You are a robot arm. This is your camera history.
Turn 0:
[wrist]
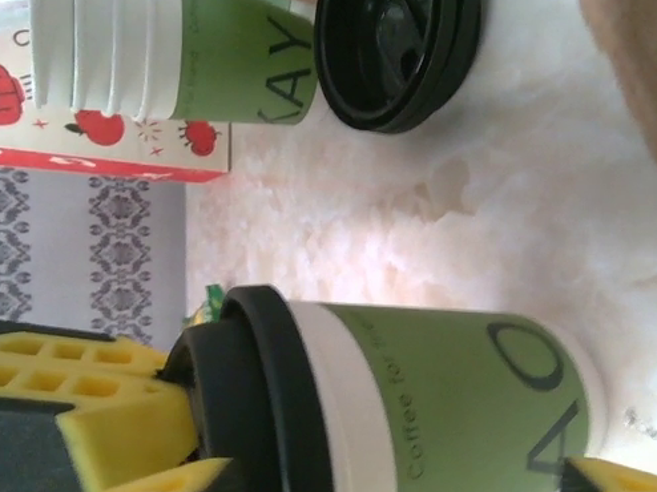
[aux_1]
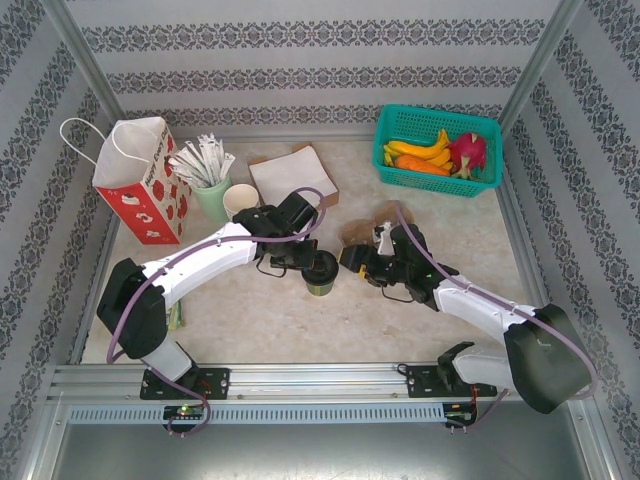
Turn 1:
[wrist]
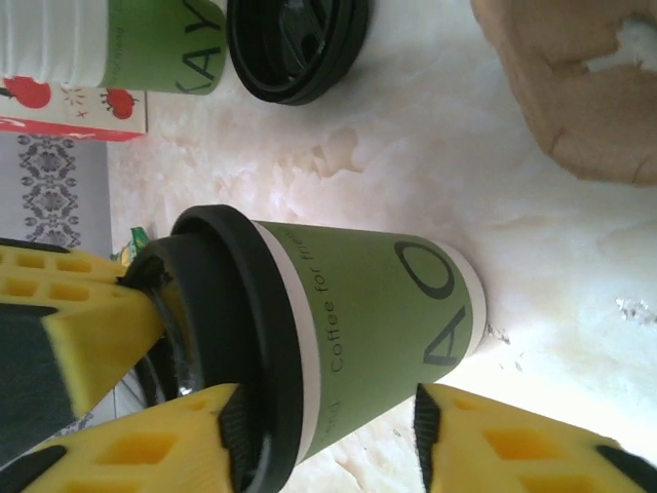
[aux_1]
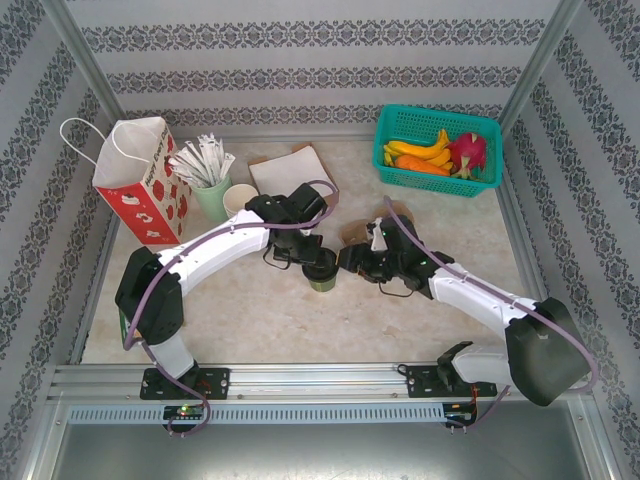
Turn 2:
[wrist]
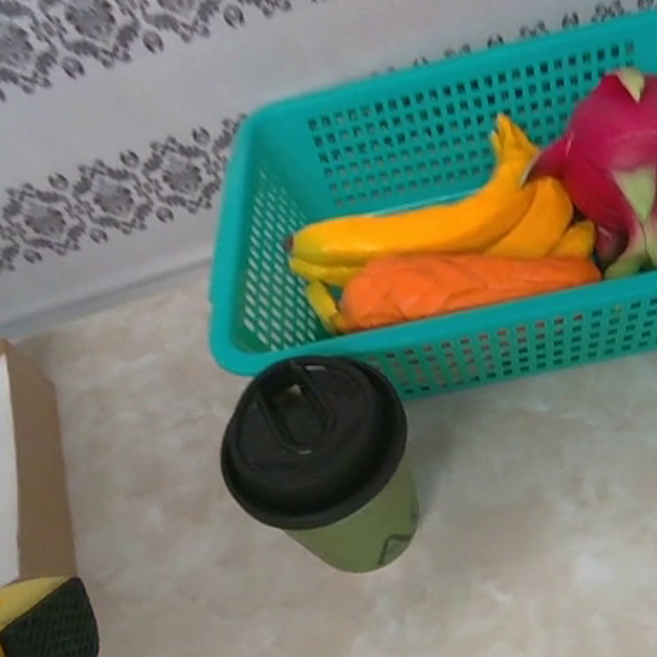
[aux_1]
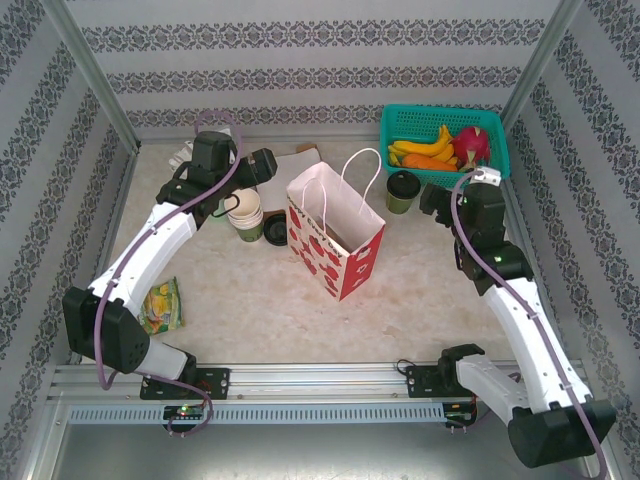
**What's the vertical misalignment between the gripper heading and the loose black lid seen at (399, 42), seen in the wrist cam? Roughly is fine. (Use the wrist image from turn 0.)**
7 cm up

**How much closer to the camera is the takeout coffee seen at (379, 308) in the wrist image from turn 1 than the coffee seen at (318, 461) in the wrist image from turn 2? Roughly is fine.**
17 cm

